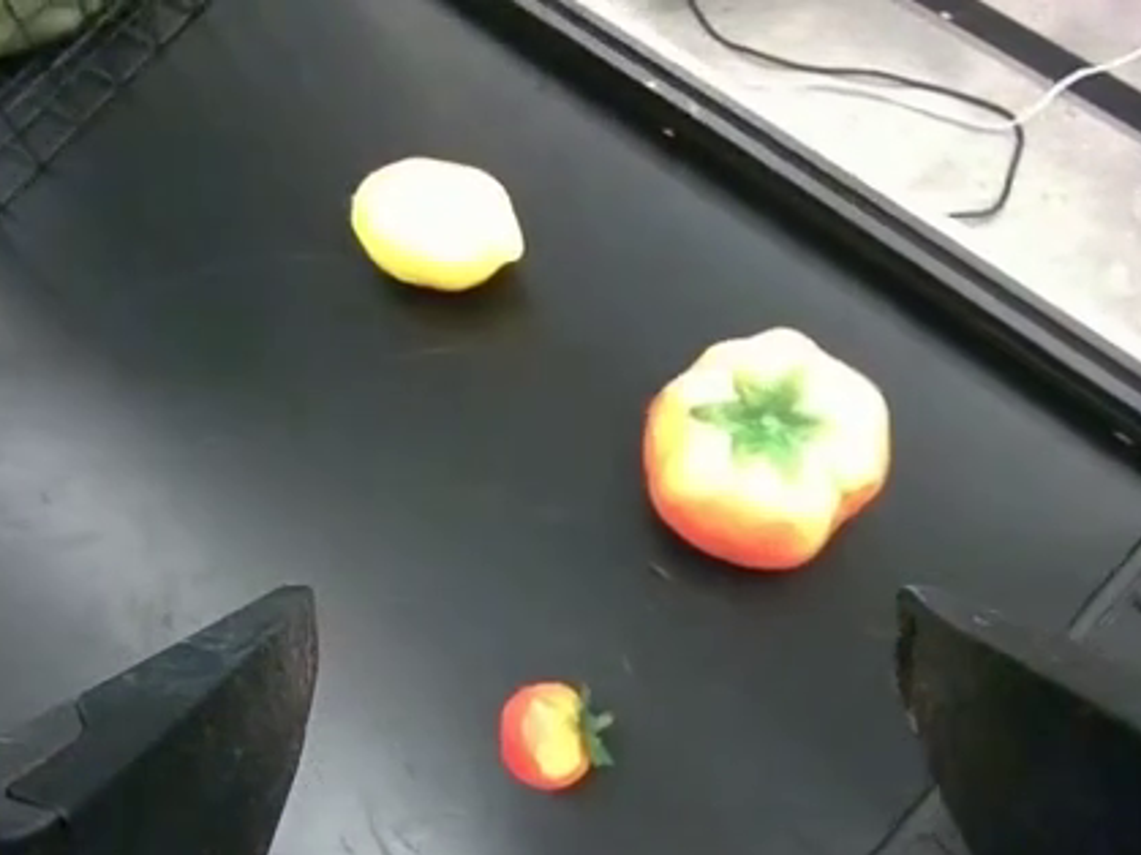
If the orange-red ribbed plastic tomato at (769, 447) were pushed sideways toward the image's nearest edge, would it go left or right? -> Right
If the orange-red ribbed plastic tomato at (769, 447) tows the small red tomato at (548, 736) behind it, which way is the pair heading in the image, right or left? -> Right
